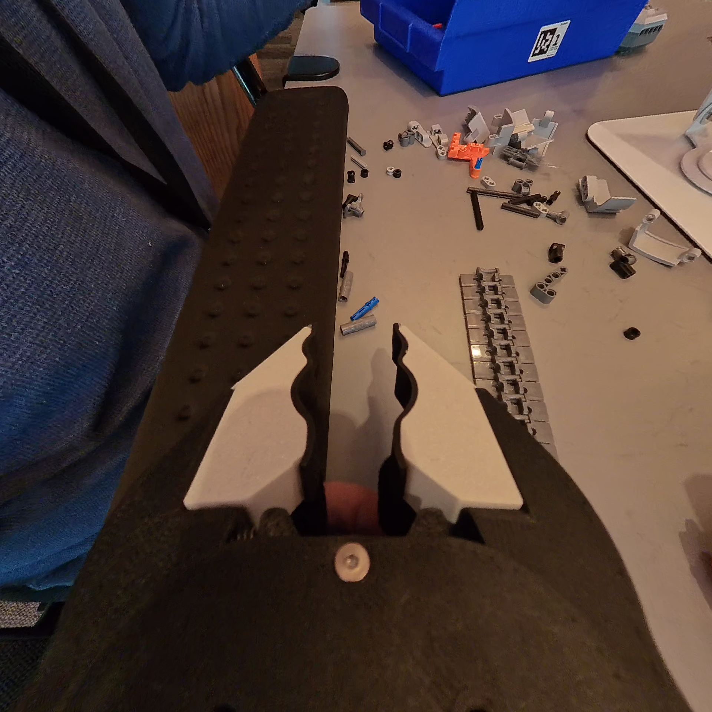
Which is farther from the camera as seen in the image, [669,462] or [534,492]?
[669,462]

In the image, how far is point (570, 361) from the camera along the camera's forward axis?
188 millimetres

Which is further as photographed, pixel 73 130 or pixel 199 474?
pixel 73 130

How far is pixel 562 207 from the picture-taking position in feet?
0.84

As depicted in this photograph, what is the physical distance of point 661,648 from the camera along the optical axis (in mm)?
125

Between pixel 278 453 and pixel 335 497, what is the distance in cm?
9.5

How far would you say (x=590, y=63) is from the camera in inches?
15.30

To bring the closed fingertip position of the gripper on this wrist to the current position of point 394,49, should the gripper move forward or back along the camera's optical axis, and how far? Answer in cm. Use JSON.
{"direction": "forward", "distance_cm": 23.8}

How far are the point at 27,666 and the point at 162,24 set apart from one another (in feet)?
1.73

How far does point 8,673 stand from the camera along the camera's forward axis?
22.0 centimetres

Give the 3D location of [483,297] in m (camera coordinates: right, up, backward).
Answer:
(0.088, 0.040, -0.205)

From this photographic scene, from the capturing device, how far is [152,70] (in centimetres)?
20.4

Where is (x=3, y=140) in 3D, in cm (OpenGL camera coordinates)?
(-13.8, 8.4, -11.7)

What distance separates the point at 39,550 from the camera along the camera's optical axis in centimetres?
18.9

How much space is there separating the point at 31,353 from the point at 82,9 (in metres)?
0.17

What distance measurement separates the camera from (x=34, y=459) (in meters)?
0.15

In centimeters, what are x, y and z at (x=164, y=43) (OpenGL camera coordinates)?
(-17.1, 27.8, -26.6)

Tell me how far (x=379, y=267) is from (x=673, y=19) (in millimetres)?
688

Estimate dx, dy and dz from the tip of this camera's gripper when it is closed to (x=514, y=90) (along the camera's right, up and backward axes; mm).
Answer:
(189, 303, -205)

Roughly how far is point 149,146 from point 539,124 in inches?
13.55

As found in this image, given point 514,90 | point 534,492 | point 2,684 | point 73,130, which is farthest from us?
point 514,90

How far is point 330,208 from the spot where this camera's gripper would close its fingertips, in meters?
0.13

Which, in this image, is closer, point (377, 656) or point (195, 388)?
point (377, 656)

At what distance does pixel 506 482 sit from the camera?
66mm

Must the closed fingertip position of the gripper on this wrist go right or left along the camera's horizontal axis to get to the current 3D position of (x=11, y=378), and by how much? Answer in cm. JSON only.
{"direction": "left", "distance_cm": 14.3}

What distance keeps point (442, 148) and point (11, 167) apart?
12.30 inches

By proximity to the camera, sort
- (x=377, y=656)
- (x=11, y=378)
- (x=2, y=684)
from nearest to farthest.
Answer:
1. (x=377, y=656)
2. (x=11, y=378)
3. (x=2, y=684)
